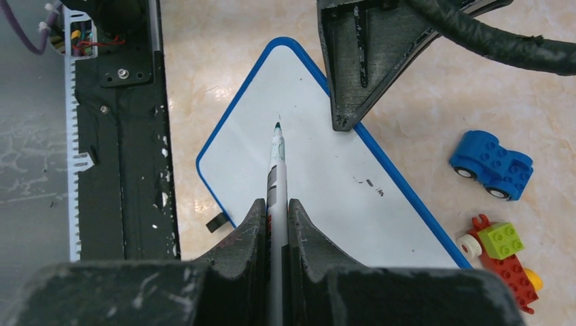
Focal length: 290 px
To keep the green brick located at (502, 244) in the shot while discarding one half, left or right, which half goes?
left

Which side of the photo is the blue toy car not on, right or left?
left

For the blue toy car to be kept by the crop, which half of the frame should be trimmed off, left or right?
left

